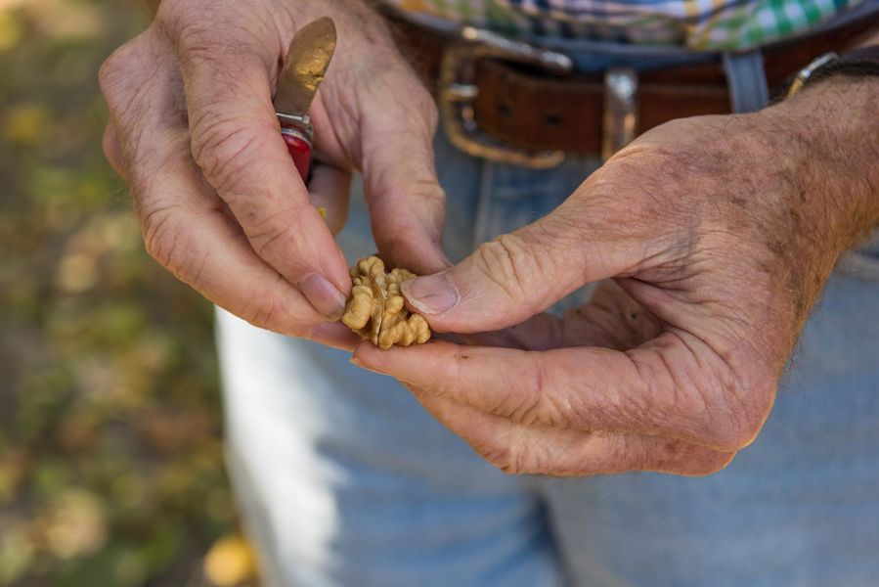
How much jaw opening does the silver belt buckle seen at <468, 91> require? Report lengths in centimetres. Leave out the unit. 6
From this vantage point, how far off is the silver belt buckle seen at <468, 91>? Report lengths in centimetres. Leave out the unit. 59
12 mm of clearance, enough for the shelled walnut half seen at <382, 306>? no
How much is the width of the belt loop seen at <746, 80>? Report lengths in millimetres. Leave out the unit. 15
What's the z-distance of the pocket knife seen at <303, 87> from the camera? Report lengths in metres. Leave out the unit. 0.49
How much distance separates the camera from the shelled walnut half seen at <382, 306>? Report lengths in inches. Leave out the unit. 19
